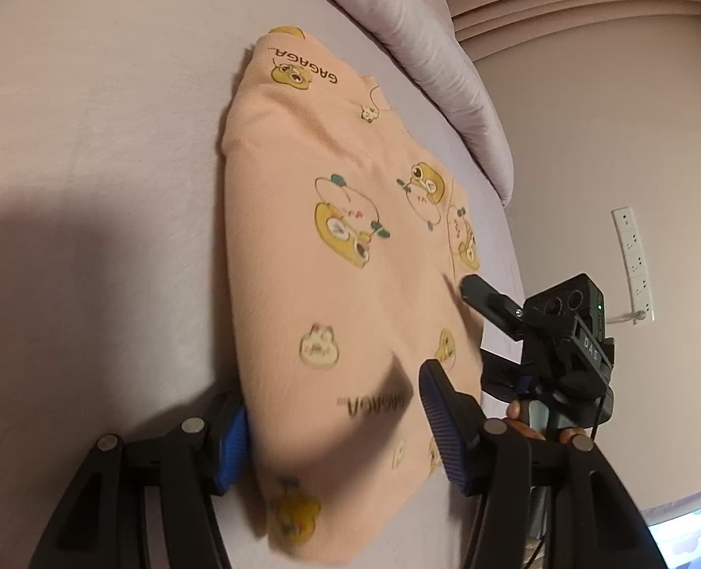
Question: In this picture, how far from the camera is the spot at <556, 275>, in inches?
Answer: 35.4 inches.

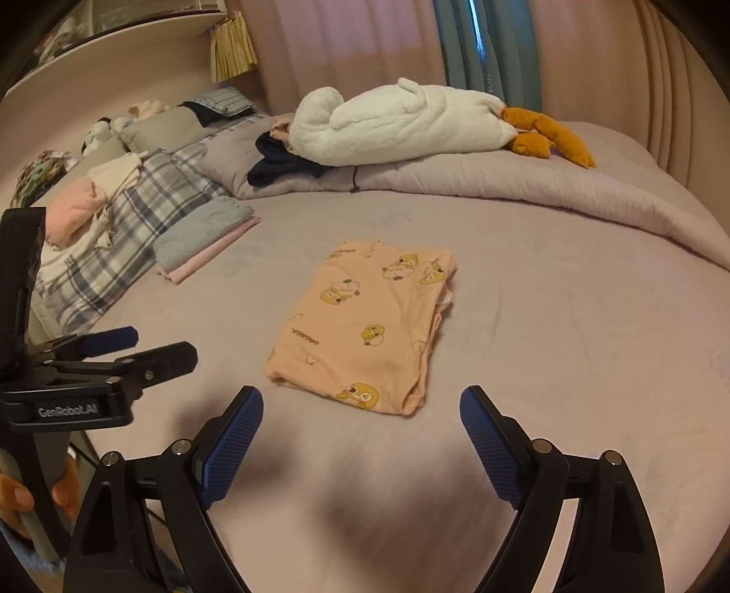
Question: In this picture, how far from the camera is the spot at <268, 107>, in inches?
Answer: 44.5 inches.

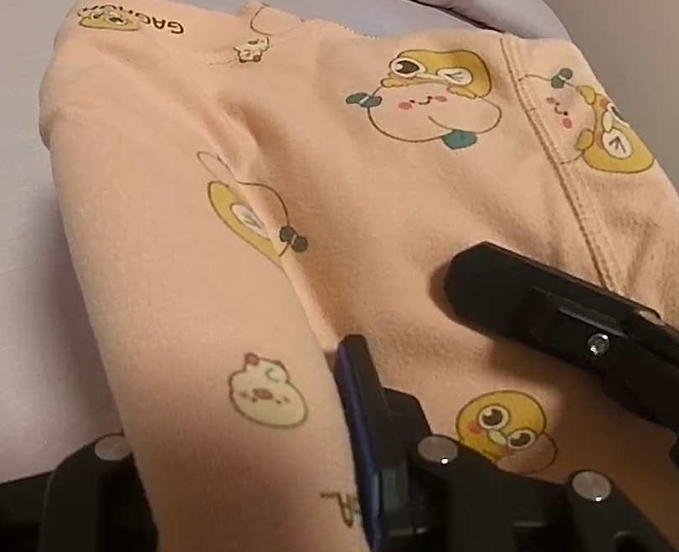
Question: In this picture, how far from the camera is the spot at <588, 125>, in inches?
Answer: 5.3 inches.

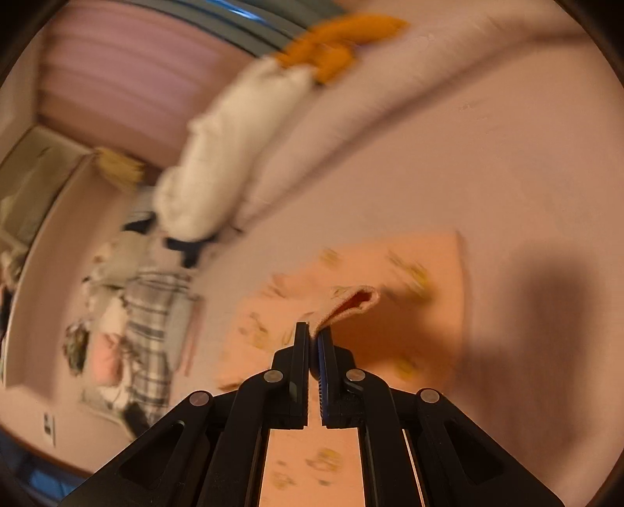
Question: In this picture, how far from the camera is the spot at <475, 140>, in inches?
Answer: 6.5 inches.

